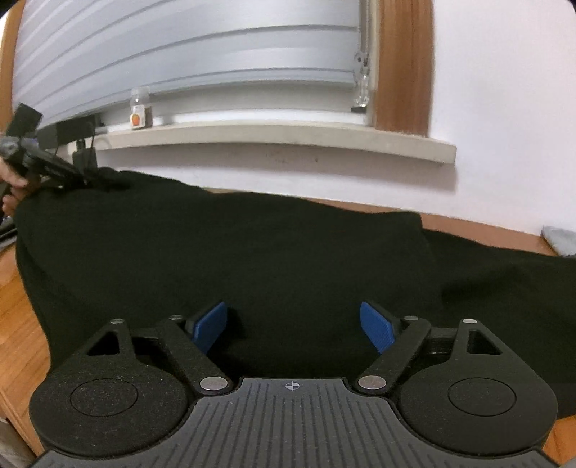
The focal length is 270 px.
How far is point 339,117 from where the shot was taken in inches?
16.55

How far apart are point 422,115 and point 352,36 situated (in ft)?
0.574

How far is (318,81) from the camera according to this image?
1.202 ft

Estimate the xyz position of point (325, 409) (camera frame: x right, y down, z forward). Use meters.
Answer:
(0.007, 0.034, 0.047)

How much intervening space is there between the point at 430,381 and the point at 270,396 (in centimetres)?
3.8

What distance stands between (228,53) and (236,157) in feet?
0.649

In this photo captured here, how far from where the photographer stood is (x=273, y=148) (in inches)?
14.89

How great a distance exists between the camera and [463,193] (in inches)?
13.24

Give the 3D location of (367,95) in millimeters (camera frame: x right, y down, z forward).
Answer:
(108, -216, 344)

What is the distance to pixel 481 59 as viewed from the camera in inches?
9.43

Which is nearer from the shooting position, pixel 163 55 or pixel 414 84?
pixel 414 84

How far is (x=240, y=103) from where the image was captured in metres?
0.438

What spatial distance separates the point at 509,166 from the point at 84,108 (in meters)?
0.904

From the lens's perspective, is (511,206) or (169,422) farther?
(511,206)

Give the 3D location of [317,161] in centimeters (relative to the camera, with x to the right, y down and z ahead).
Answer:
(3.4, -11.6, 37.3)

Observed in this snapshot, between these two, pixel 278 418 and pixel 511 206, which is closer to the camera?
pixel 278 418

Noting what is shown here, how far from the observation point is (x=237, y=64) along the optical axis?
37.9cm

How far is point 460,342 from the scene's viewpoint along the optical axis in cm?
6.7

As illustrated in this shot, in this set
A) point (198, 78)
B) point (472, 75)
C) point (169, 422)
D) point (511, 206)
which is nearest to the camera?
point (169, 422)

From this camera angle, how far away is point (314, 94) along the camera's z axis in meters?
0.405

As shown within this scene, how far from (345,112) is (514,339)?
1.336ft

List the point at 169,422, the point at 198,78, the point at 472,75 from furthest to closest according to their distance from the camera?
1. the point at 198,78
2. the point at 472,75
3. the point at 169,422

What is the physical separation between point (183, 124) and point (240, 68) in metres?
0.145
